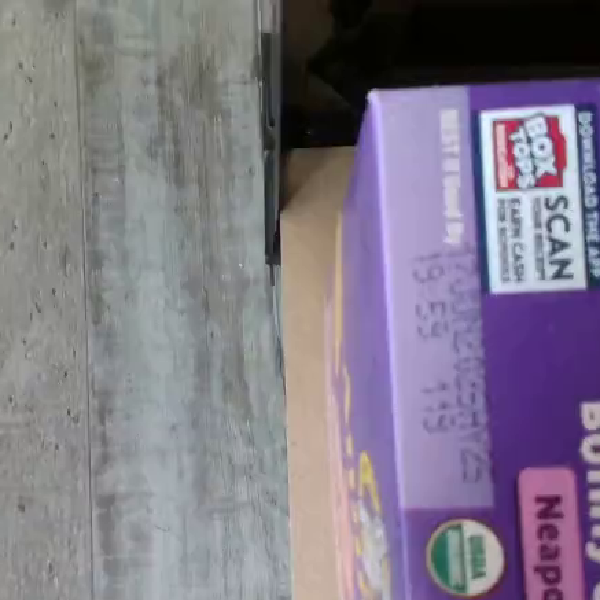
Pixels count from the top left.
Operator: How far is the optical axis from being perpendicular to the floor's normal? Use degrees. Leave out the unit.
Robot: 82
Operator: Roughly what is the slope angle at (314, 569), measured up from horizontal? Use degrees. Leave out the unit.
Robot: 15
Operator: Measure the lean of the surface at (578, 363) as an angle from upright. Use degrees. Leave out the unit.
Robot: 88
